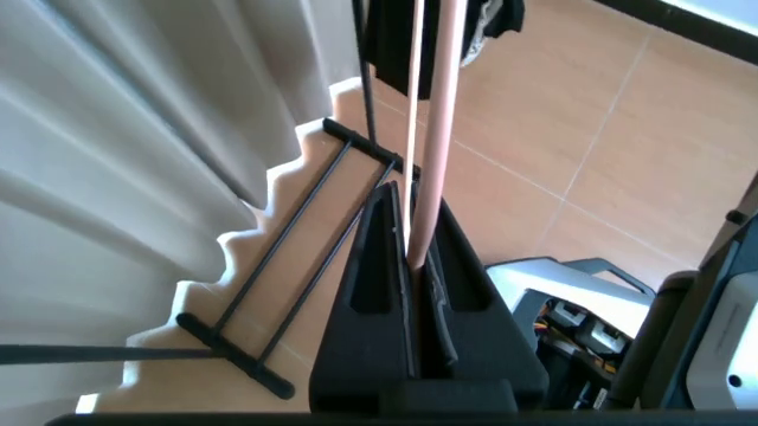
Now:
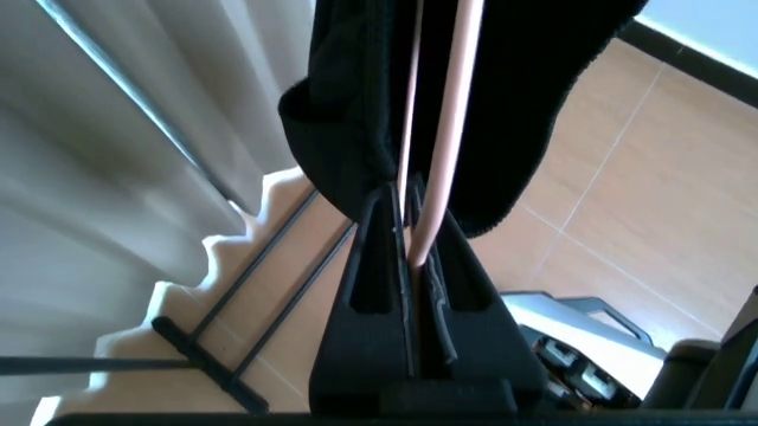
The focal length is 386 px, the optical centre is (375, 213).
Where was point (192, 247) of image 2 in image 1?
[208, 246]
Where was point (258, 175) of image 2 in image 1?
[263, 172]
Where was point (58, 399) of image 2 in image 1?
[96, 396]
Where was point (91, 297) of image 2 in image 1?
[120, 297]
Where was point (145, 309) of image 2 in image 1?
[169, 308]
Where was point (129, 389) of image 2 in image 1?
[161, 383]
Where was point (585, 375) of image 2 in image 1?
[594, 333]
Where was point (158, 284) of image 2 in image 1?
[179, 283]
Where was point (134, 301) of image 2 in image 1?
[159, 300]
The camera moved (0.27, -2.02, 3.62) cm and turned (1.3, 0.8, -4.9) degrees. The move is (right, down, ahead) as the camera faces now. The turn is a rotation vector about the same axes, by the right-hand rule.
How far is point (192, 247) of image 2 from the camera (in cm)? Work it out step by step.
Match in image 1: (208, 246)
Lens distortion: small
With the camera's turn undone = (208, 246) rotated by (-1.3, -0.8, 4.9) degrees = (199, 240)
Parallax in x = 199 - 192 = 7 px, too small to triangulate
Depth by eye ≈ 102.1 cm
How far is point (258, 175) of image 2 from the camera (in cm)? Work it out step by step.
Match in image 1: (263, 172)
Lens distortion: small
With the camera's turn undone = (263, 172) rotated by (-1.3, -0.8, 4.9) degrees = (261, 171)
Parallax in y = 171 - 175 = -4 px, too small to triangulate
Depth by eye ≈ 111.8 cm
